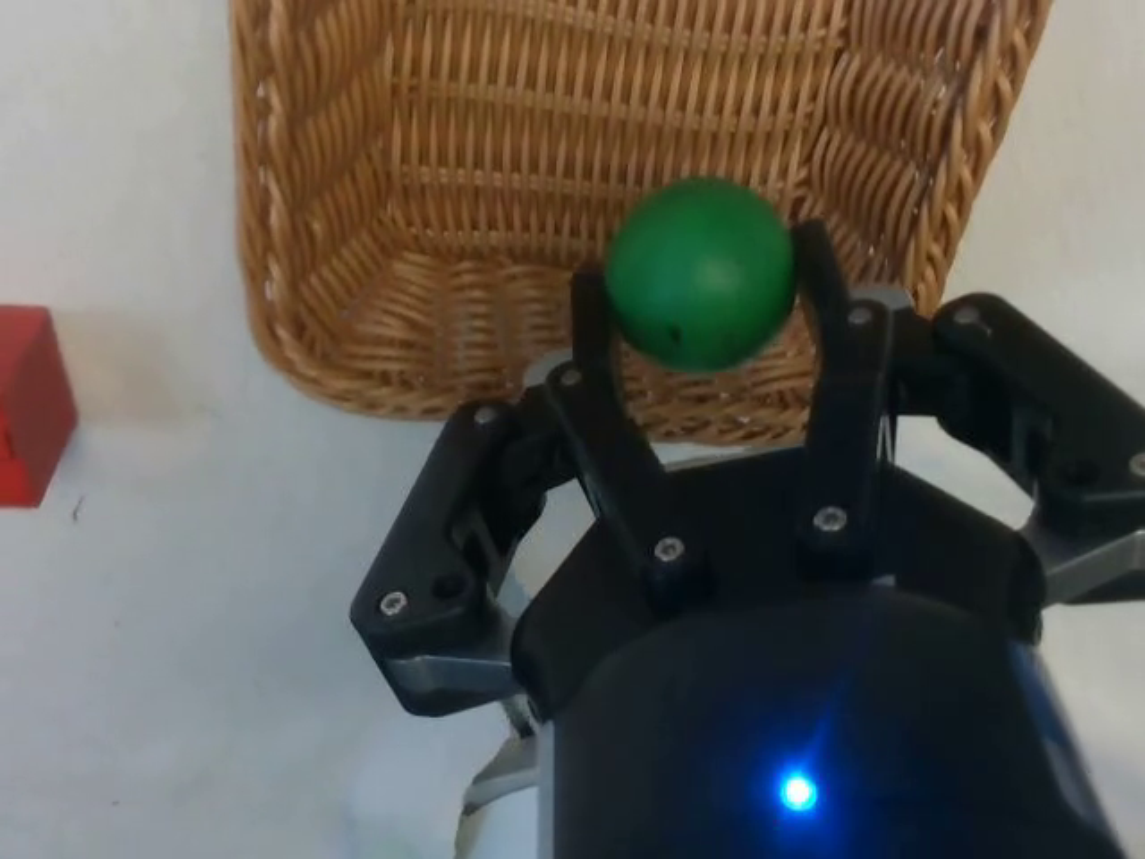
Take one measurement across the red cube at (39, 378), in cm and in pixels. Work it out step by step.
Physical span ≈ 6.7 cm
Edges: (39, 306), (39, 505)
Span in pixels = 505 - 306 = 199 px
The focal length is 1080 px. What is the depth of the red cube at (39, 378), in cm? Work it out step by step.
Distance = focal length × physical span / span in pixels = 1080 × 6.7 / 199 = 36.4 cm
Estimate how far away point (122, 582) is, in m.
0.464
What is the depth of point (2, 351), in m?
0.355
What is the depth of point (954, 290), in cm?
38.2
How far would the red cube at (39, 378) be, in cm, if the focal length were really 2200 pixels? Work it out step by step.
Distance = focal length × physical span / span in pixels = 2200 × 6.7 / 199 = 74.1 cm
